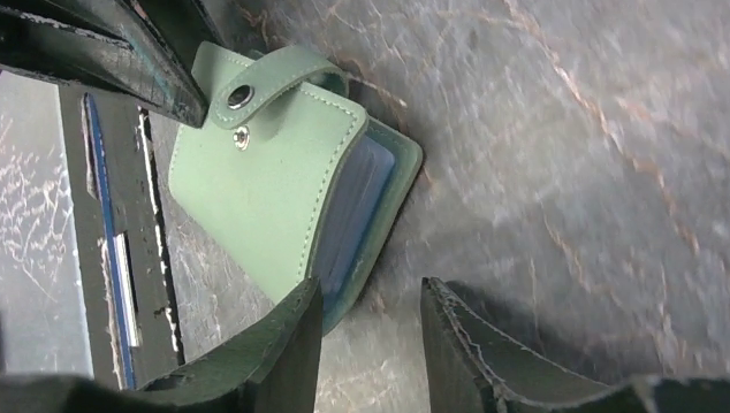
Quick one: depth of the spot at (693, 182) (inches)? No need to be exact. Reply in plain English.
The camera sees the spot at (693, 182) at a depth of 4in.
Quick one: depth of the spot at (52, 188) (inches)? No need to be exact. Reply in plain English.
The camera sees the spot at (52, 188) at a depth of 15in.
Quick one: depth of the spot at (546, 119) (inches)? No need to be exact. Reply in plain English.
The camera sees the spot at (546, 119) at a depth of 5in.
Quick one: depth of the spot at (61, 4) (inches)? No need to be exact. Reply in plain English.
The camera sees the spot at (61, 4) at a depth of 7in.
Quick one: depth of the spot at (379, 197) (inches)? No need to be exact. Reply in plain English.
The camera sees the spot at (379, 197) at a depth of 6in.
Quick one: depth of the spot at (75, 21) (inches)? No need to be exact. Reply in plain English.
The camera sees the spot at (75, 21) at a depth of 7in.
